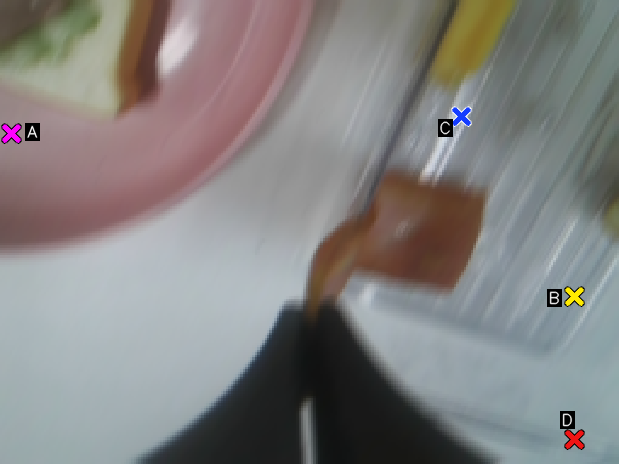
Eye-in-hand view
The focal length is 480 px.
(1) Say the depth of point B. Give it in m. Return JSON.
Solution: {"value_m": 0.210}
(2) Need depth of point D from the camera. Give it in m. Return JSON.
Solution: {"value_m": 0.238}
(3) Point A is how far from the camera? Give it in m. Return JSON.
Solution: {"value_m": 0.169}
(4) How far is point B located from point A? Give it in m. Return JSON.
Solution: {"value_m": 0.229}
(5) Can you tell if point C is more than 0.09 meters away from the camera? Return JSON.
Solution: {"value": true}
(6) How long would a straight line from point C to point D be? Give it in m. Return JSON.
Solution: {"value_m": 0.173}
